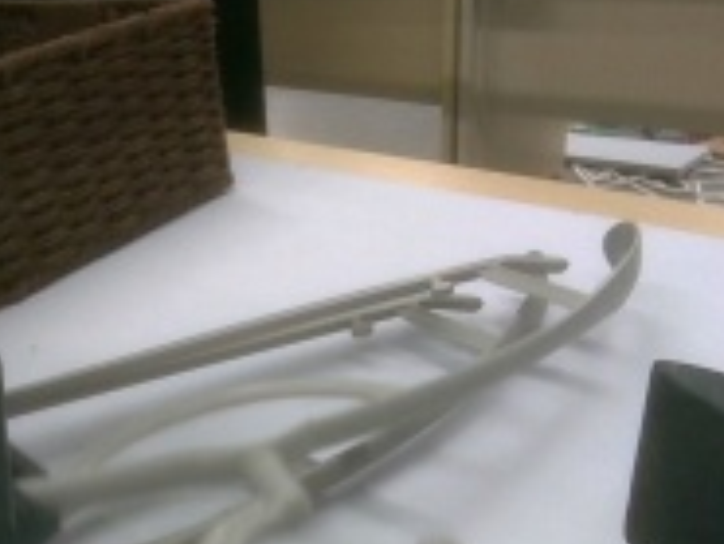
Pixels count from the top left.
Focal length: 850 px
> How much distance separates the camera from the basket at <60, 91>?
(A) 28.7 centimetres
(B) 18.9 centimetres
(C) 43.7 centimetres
C
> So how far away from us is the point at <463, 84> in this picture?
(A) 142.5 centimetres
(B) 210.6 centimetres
A
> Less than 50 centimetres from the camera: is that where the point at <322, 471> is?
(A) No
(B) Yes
B
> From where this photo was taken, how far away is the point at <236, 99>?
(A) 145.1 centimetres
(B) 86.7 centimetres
B
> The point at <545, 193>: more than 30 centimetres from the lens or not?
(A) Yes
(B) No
A
